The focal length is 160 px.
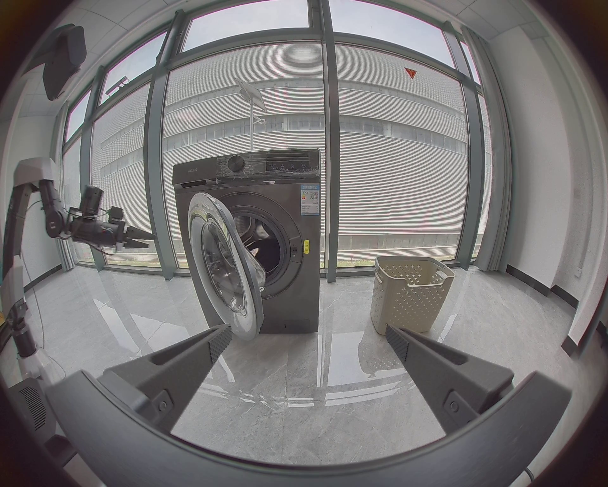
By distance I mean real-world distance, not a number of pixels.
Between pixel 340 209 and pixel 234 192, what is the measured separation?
84.1 centimetres

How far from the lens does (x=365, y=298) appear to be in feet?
3.419

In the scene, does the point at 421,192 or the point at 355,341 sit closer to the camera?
the point at 355,341

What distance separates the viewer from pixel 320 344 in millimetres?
716

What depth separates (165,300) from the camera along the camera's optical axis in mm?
967

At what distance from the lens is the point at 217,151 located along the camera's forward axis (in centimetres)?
108.1

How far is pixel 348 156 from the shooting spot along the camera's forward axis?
1082 millimetres

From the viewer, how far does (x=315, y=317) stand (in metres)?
0.737

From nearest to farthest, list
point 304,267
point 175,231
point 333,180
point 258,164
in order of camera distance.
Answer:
point 258,164, point 304,267, point 333,180, point 175,231

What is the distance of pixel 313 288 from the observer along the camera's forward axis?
2.243 ft

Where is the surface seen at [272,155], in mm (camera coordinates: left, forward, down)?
(111, 522, -303)

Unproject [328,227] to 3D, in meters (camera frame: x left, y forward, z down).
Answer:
(-0.171, 1.151, -0.111)

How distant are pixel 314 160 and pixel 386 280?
0.561m

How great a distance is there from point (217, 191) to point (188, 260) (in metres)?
0.339

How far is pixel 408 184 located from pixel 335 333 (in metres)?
1.228

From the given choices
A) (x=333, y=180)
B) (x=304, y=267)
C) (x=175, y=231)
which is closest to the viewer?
(x=304, y=267)

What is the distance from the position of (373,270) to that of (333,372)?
948 mm

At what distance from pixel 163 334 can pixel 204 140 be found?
1.377 metres

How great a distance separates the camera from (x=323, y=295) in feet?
3.646

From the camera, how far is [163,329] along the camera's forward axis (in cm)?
71.1

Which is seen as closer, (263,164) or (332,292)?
(263,164)

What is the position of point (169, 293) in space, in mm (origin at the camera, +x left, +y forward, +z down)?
(1079, 1056, 397)

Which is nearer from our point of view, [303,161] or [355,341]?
[303,161]
